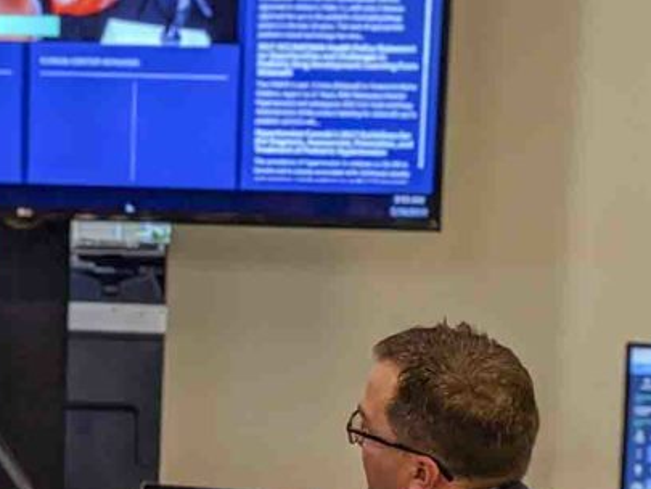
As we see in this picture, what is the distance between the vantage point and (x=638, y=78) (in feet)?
9.52

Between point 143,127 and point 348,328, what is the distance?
61 cm

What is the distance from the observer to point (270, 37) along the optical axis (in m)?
2.60

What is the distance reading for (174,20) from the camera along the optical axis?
2.59 meters

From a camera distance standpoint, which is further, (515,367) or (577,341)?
(577,341)

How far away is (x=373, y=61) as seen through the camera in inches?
103

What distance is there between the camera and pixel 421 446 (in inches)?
69.8

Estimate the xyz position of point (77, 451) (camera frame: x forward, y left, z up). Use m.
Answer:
(3.14, 0.52, -0.44)

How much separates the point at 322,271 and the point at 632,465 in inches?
27.6

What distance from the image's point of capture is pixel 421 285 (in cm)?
293

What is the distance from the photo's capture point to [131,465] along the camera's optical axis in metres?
3.15

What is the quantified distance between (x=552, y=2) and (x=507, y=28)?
0.09m

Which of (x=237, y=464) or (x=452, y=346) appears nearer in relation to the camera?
(x=452, y=346)

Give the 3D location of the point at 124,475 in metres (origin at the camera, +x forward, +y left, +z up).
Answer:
(3.14, 0.42, -0.49)

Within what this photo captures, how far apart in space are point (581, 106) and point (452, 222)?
0.32m

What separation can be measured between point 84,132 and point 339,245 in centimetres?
58

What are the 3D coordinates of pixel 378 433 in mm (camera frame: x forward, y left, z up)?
(1823, -64, -228)

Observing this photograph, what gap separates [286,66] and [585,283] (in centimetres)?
75

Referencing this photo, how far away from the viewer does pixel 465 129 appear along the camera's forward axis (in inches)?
114

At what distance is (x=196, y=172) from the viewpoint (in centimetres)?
262

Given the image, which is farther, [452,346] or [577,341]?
[577,341]
